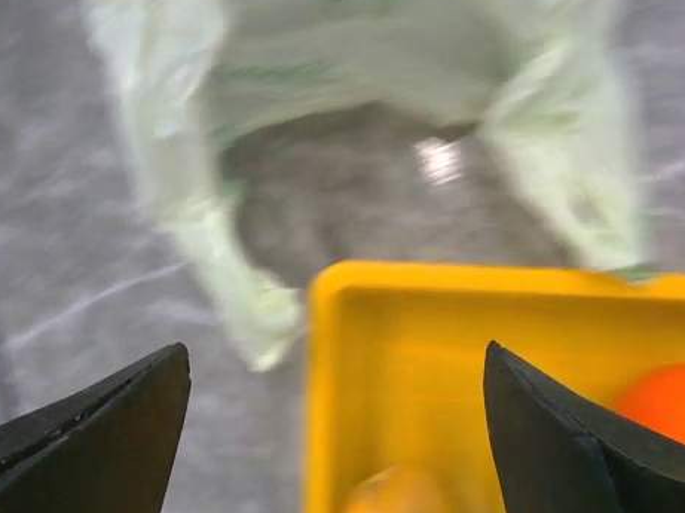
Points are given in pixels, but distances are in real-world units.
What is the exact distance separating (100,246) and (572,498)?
1.071 feet

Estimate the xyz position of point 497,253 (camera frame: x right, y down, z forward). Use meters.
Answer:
(0.088, -0.002, 0.331)

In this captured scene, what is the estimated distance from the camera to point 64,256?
0.36 metres

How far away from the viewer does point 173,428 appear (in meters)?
0.14

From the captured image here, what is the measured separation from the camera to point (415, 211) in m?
0.34

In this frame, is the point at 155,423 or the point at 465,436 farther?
the point at 465,436

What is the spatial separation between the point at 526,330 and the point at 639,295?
74mm

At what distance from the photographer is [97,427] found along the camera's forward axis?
0.10m

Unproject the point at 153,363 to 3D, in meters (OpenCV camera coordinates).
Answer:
(-0.041, 0.023, 0.127)

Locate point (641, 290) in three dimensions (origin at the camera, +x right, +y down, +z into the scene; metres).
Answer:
(0.137, 0.016, 0.264)

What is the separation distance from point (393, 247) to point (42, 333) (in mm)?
220

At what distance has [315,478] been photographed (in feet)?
0.91

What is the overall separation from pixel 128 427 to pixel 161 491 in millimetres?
27

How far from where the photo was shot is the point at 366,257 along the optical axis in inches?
13.30

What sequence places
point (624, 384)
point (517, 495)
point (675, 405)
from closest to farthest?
1. point (517, 495)
2. point (675, 405)
3. point (624, 384)

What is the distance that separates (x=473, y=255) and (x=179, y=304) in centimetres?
17.5

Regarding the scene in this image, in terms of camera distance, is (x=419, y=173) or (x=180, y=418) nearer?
(x=180, y=418)

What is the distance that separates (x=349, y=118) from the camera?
0.34 metres

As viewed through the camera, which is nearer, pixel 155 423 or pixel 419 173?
pixel 155 423

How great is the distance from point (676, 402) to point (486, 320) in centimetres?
10.3

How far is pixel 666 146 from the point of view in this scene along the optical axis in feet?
1.06

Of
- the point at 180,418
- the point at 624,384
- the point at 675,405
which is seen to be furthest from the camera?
the point at 624,384

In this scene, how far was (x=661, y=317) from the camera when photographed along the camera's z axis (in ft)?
1.04
